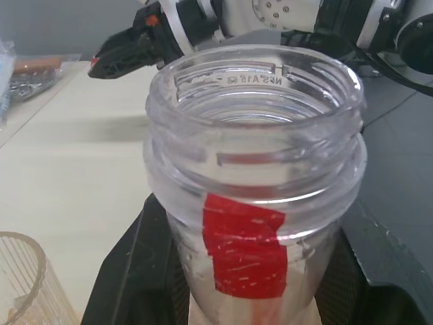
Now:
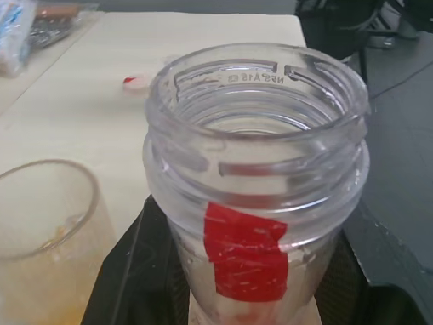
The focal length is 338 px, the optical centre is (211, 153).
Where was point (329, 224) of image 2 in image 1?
on the gripper
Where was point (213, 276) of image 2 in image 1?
on the gripper
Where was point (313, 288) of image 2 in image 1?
on the gripper
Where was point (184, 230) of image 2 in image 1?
moved
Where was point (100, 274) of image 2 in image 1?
on the gripper
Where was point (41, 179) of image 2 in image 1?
out of view
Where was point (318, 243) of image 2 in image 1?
on the gripper
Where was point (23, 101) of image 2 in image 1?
out of view
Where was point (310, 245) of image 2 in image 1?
on the gripper
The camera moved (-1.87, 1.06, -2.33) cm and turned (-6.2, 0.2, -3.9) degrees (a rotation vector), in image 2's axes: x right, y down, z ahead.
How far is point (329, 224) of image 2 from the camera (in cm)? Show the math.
In image 1: it moves with the camera, so can't triangulate
Estimated depth ≈ 6.2 cm
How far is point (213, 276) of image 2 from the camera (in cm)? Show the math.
In image 1: it moves with the camera, so can't triangulate
Estimated depth ≈ 6.2 cm
